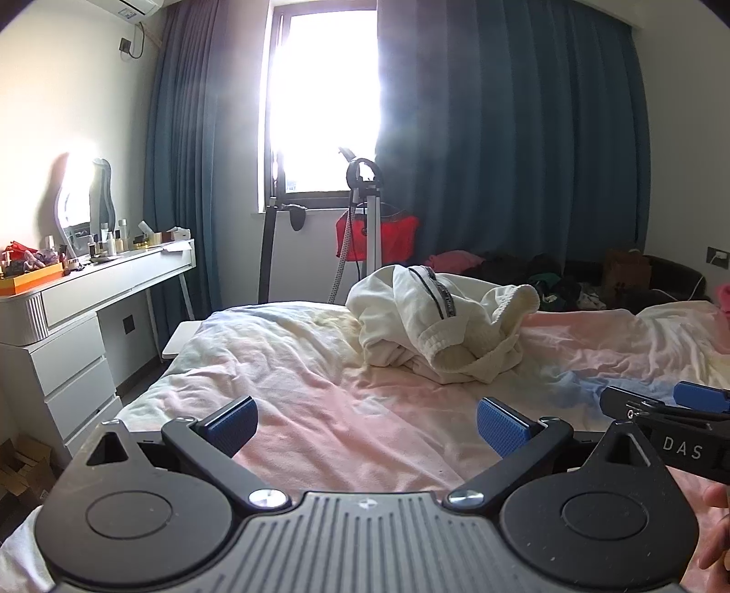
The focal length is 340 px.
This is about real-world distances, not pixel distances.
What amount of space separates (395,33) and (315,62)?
0.45 metres

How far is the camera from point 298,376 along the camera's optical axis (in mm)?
527

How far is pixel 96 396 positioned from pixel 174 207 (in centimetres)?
120.2

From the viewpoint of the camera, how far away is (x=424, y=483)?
0.34 m

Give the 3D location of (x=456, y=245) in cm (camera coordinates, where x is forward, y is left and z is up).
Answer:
(164.6, -42.8, 32.7)

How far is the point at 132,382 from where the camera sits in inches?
63.19

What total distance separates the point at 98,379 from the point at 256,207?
1241 millimetres

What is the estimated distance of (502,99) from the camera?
1383 millimetres

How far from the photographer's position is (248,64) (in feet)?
4.77

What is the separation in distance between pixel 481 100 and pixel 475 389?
1486mm

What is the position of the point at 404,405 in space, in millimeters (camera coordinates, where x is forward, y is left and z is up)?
(480, -50, -138)

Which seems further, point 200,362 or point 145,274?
point 145,274

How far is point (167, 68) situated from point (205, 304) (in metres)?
1.49

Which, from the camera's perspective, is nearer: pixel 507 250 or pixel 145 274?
pixel 145 274

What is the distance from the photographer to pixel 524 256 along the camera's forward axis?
1.65 meters

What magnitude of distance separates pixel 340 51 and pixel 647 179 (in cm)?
189.8

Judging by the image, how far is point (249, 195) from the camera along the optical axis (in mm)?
1769

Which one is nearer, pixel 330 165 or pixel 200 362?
pixel 200 362

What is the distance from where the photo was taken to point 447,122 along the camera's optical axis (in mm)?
1425

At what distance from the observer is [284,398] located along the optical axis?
47.1 cm

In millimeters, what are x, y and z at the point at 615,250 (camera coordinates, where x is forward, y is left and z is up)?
(1577, -1421, 350)
